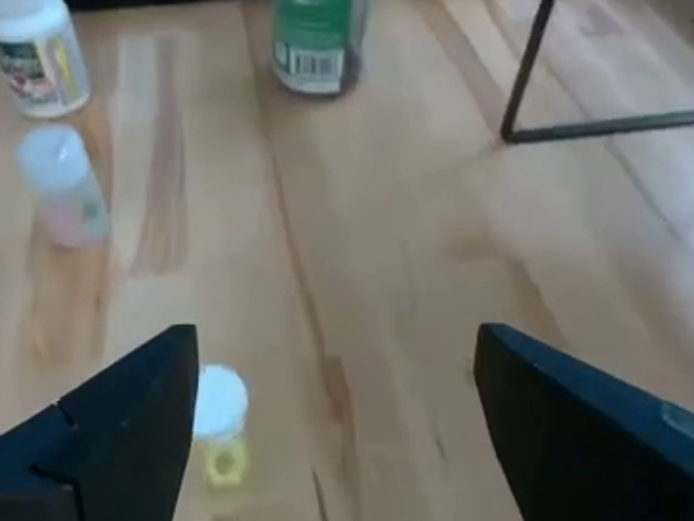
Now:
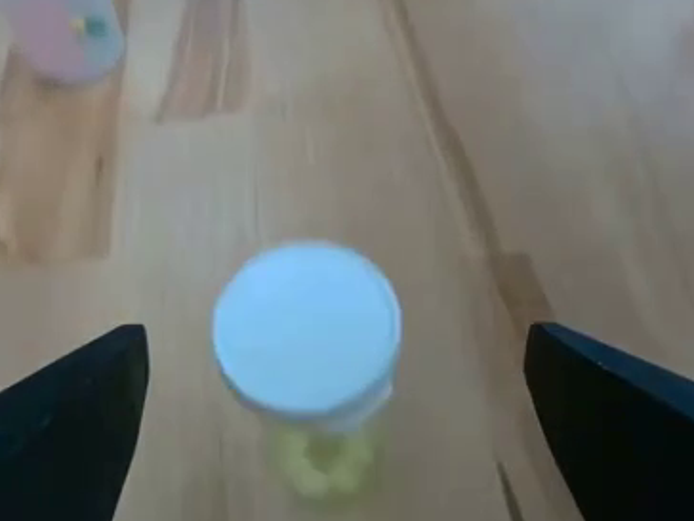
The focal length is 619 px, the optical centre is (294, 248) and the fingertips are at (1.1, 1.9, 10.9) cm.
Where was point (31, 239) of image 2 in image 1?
[56, 350]
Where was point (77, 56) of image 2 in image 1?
[80, 231]
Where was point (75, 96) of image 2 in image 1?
[79, 256]
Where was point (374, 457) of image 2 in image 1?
[249, 467]
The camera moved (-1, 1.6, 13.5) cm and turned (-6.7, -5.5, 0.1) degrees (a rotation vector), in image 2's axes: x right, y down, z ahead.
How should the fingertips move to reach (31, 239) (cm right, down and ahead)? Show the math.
In image 1: (56, 350)
Lens distortion: small
Without the rotation = (56, 350) rotated by (6.7, 5.5, -0.1) degrees = (125, 275)
Shift in x = 125 - 31 = 94 px
Pixels from centre = 125 - 294 = -169 px
Depth = (focal length * move right - pixels from centre * move ahead) / shift = (619 * (-1) - (-169) * 13.5) / 94 = (-619 - (-2281.5)) / 94 = 1662.5 / 94 = 17.7 cm
Right of the camera = (x - centre x) * depth / focal length = (31 - 294) * 17.7 / 619 = -7.5 cm
Down from the camera = (y - centre y) * depth / focal length = (239 - 248) * 17.7 / 619 = -0.3 cm
Offset = (right, down, depth) - fingertips = (-7.5, -0.3, 17.7) - (1.1, 1.9, 10.9) = (-8.6, -2.2, 6.8) cm
Between the fingers? no
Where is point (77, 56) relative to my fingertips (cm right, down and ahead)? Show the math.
In image 1: (80, 231)
Lens distortion: small
Without the rotation = (80, 231) rotated by (6.7, 5.5, -0.1) degrees = (143, 160)
Shift in y = 160 - 56 = 104 px
Pixels from centre = 160 - 248 = -88 px
Depth = (focal length * move down - pixels from centre * move ahead) / shift = (619 * 1.6 - (-88) * 13.5) / 104 = (990.4 - (-1188)) / 104 = 2178.4 / 104 = 20.9 cm
Right of the camera = (x - centre x) * depth / focal length = (77 - 294) * 20.9 / 619 = -7.3 cm
Down from the camera = (y - centre y) * depth / focal length = (56 - 248) * 20.9 / 619 = -6.5 cm
Offset = (right, down, depth) - fingertips = (-7.3, -6.5, 20.9) - (1.1, 1.9, 10.9) = (-8.4, -8.4, 10.0) cm
Between the fingers? no
